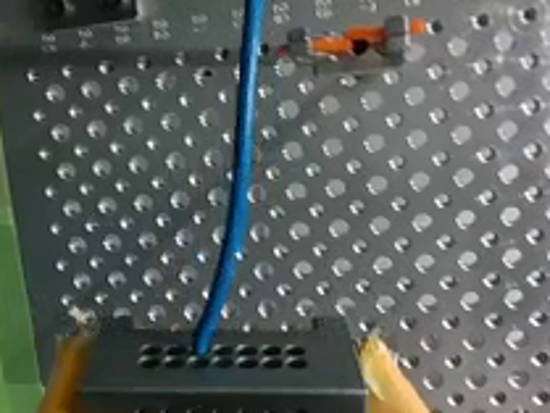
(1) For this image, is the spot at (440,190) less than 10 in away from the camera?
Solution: nope
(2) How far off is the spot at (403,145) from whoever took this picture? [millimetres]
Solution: Depth: 387 mm.
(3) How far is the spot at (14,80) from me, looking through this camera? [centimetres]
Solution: Estimated at 40.8 cm.
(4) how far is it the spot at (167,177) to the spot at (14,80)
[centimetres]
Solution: That's roughly 9.5 cm.
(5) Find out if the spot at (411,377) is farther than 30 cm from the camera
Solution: yep
